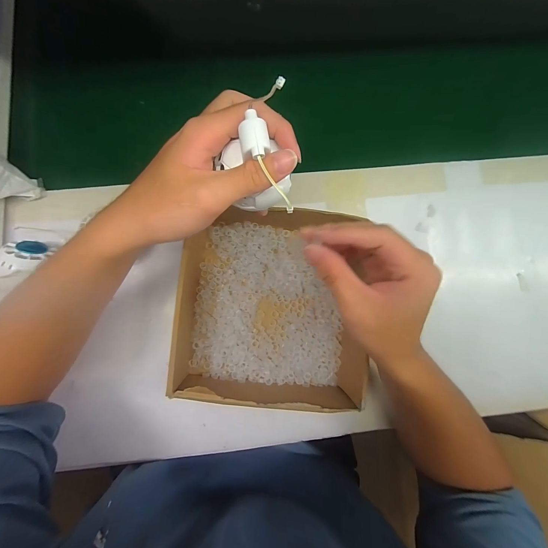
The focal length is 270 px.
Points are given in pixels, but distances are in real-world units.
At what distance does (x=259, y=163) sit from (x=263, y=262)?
0.187 m

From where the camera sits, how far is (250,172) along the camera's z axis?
0.553 feet

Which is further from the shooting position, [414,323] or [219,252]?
[219,252]

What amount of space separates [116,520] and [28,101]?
524 mm

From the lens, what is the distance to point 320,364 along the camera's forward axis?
13.61 inches

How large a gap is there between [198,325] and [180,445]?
142 millimetres

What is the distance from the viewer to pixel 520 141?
1.695 feet

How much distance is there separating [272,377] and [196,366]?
0.095 metres

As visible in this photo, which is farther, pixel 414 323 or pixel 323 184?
pixel 323 184

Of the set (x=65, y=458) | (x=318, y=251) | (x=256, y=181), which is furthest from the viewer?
(x=65, y=458)

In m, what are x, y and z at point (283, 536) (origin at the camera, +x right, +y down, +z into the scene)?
(0.008, 0.246, 0.268)

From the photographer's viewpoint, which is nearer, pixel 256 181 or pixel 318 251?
pixel 256 181

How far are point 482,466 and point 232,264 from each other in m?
0.327

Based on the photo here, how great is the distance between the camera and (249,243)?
1.116 feet

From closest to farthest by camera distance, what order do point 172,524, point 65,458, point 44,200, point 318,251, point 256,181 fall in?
point 256,181
point 318,251
point 172,524
point 65,458
point 44,200

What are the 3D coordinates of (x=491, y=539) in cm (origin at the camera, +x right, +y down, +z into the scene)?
(18.3, 22.4, 24.8)

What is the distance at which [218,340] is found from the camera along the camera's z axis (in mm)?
336

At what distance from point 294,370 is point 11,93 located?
1.678ft

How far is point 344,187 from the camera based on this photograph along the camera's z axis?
1.191 feet

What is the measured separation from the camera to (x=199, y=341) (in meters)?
0.333

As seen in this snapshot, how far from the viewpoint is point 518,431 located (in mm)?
382

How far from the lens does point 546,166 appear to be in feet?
1.269

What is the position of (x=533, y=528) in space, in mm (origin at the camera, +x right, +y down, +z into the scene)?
(237, 232, 269)
